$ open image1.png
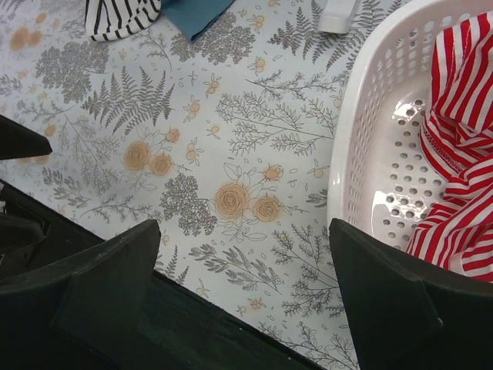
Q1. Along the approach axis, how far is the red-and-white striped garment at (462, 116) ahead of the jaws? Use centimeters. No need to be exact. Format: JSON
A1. {"answer_cm": 10}

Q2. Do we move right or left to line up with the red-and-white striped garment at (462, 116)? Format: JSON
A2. {"answer": "right"}

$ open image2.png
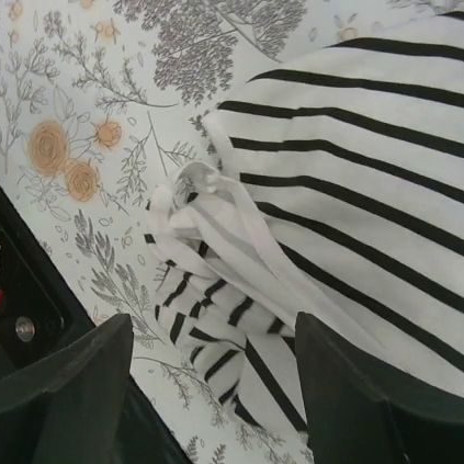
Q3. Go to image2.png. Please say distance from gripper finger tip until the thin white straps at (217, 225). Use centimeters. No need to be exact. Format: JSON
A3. {"answer_cm": 7}

